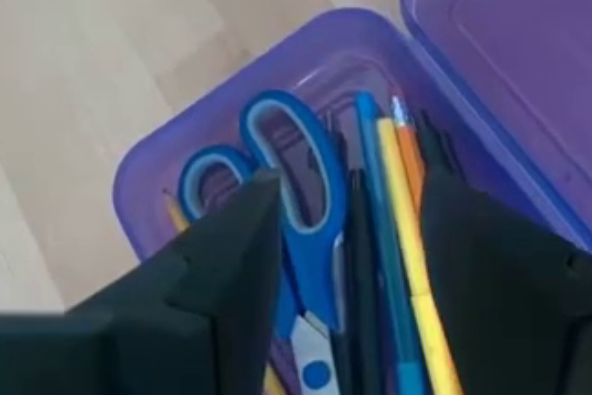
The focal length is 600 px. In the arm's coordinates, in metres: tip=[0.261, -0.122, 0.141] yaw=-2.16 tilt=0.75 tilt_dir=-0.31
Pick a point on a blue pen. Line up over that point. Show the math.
Blue pen: pixel (395, 271)
Where the gripper would land: (411, 276)
Offset right in the image ≈ -0.006 m
Offset up in the image ≈ 0.002 m
Image right, in the arm's axes = (cos(yaw), sin(yaw)) = (cos(-2.16), sin(-2.16)) = (-0.556, -0.831)
Image up, in the arm's axes = (-sin(yaw), cos(yaw)) = (0.831, -0.556)
Move = offset right × image right + offset up × image up = -0.006 × (-0.556, -0.831) + 0.002 × (0.831, -0.556) = (0.005, 0.004) m
Target = tip + move = (0.261, -0.122) + (0.005, 0.004) = (0.266, -0.118) m
Length of the move = √(0.005² + 0.004²) = 0.006 m
Lined up before the move (within 0.02 m)? 0.006 < 0.02, so yes
